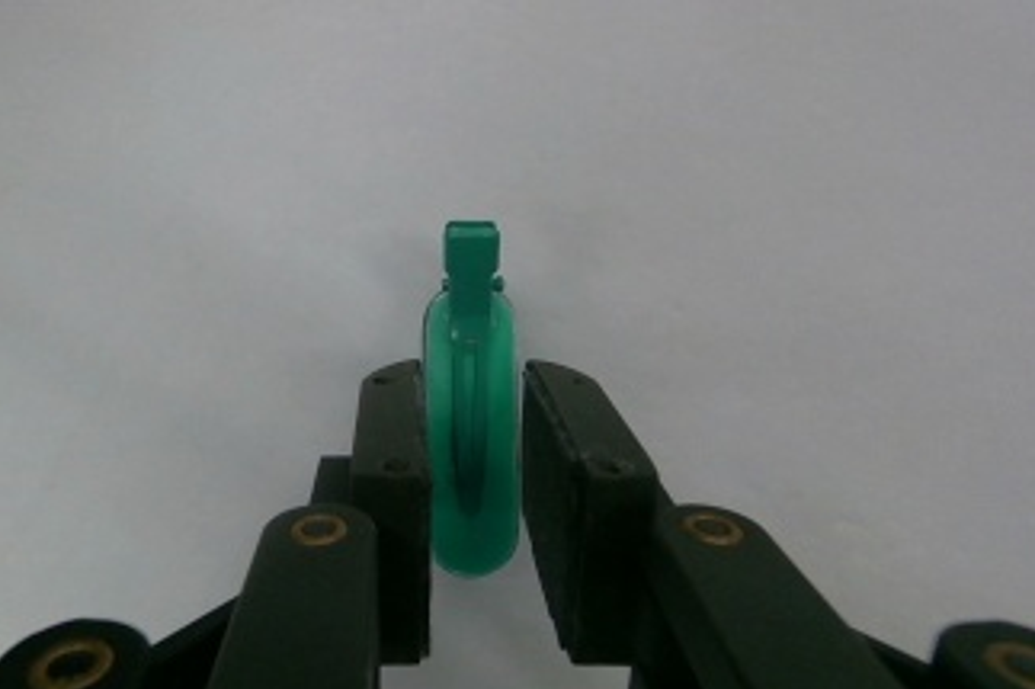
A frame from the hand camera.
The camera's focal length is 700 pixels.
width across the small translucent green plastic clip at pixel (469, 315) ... 0.5 inches
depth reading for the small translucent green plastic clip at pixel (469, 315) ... 3.7 inches
